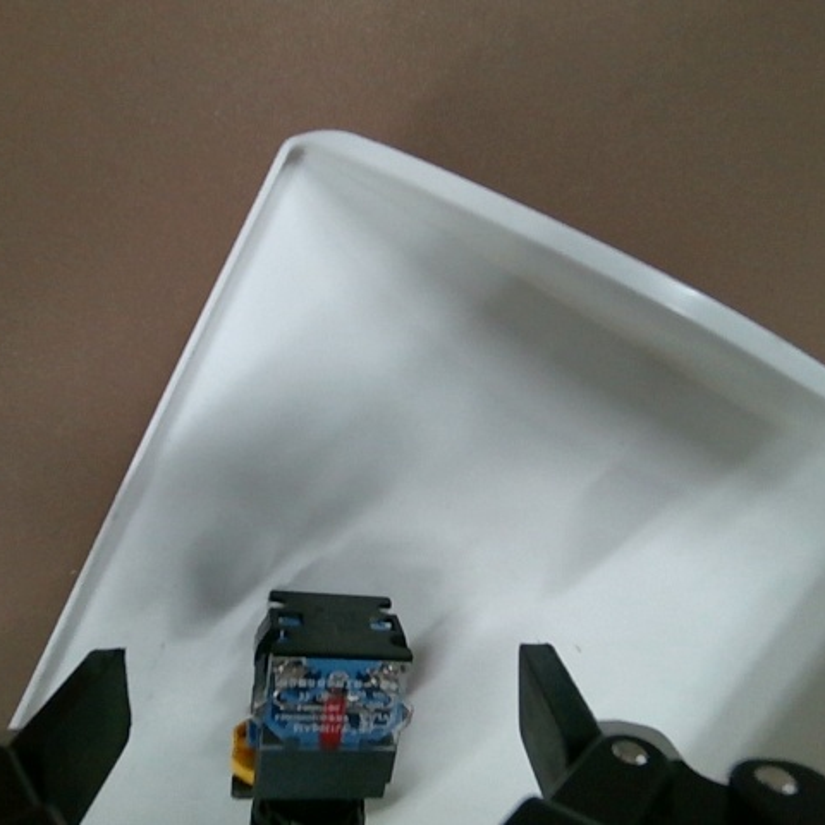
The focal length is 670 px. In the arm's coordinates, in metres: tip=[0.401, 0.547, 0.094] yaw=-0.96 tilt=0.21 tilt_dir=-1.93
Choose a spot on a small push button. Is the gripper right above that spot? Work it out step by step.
Small push button: at (330, 686)
Spot straight below the gripper: (323, 657)
Offset right in the image ~ 0.001 m
Offset up in the image ~ -0.001 m
Image right, in the arm's axes = (cos(yaw), sin(yaw)) = (cos(-0.96), sin(-0.96)) = (0.574, -0.819)
Image up, in the arm's axes = (-sin(yaw), cos(yaw)) = (0.819, 0.574)
Move = offset right * image right + offset up * image up = 0.001 * (0.574, -0.819) + (-0.001) * (0.819, 0.574) = (0.000, -0.001) m
Target = tip + move = (0.401, 0.547) + (0.000, -0.001) = (0.401, 0.546) m
Length of the move = sqrt(0.000**2 + (-0.001)**2) = 0.001 m
Lined up (within 0.02 m)? 0.001 < 0.02, so yes
